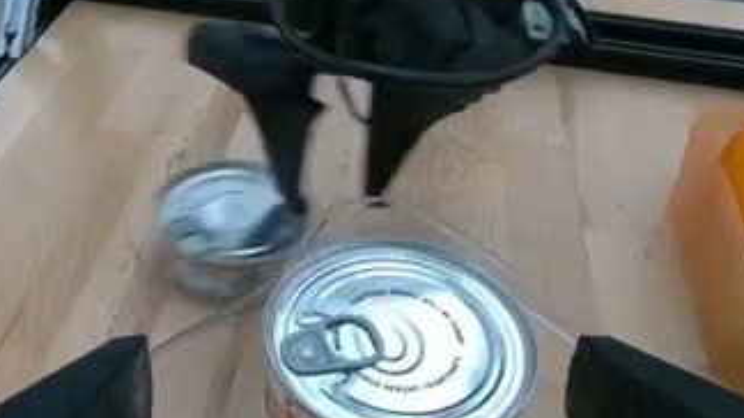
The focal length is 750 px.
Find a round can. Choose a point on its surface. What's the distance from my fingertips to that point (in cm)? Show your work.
Where the fingertips would meet: at (355, 365), depth ≈ 10.9 cm
Round can: at (400, 343), depth ≈ 21.8 cm
Forward = object depth − fingertip depth = 21.8 − 10.9 = 10.9 cm
Right of the fingertips ≈ 2.4 cm
Down from the fingertips ≈ 1.2 cm
Distance = √(forward² + right² + down²) = √(10.9² + 2.4² + 1.2²) = 11.2 cm
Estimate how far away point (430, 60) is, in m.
0.329
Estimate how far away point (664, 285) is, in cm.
42.5
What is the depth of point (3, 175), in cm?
46.5
